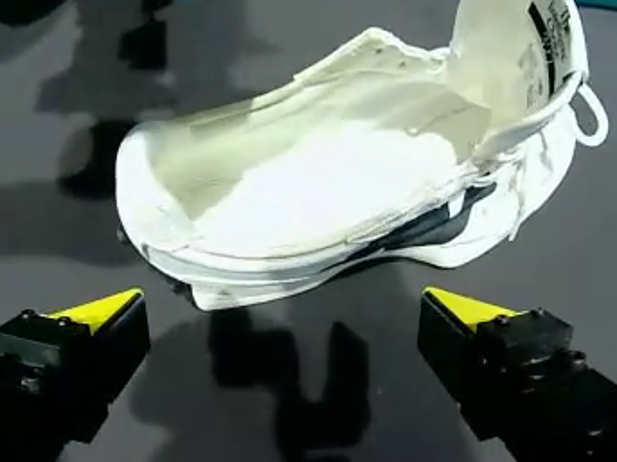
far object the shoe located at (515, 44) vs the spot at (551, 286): the spot at (551, 286)
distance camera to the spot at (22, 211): 8.9 inches
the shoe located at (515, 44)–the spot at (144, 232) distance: 6.3 inches
